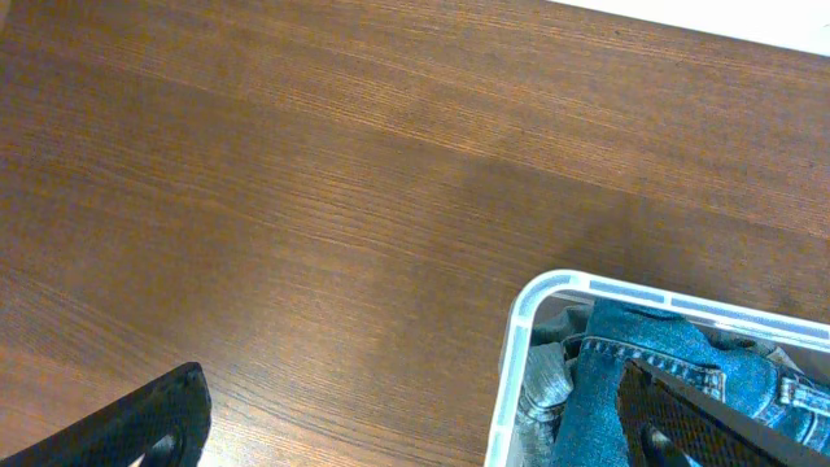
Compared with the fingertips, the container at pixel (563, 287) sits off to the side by 0.078 m to the right.
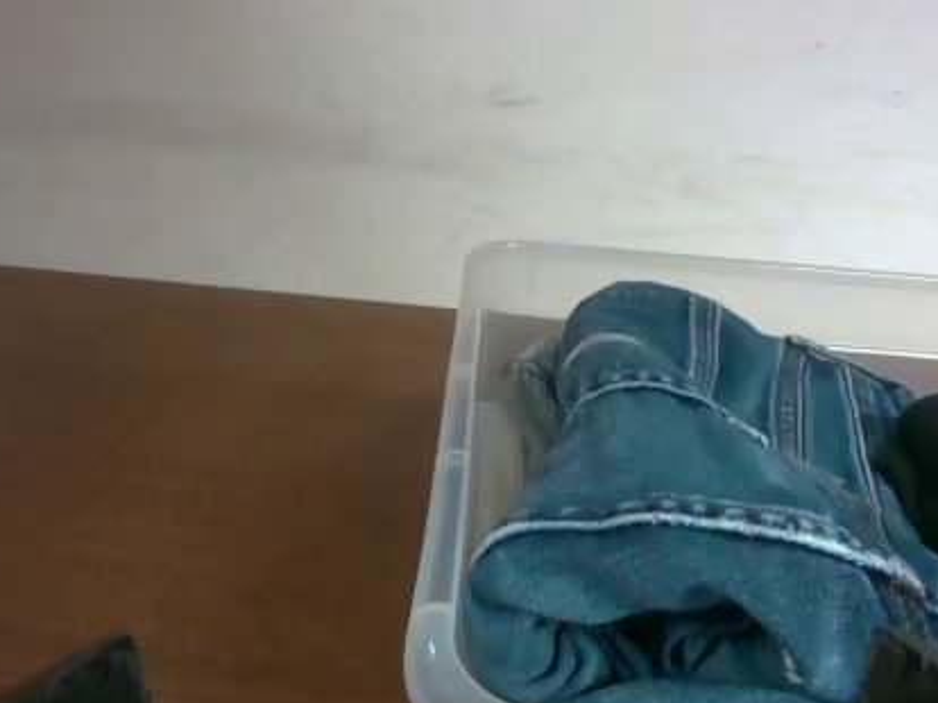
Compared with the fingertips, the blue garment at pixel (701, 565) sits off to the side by 0.045 m to the right.
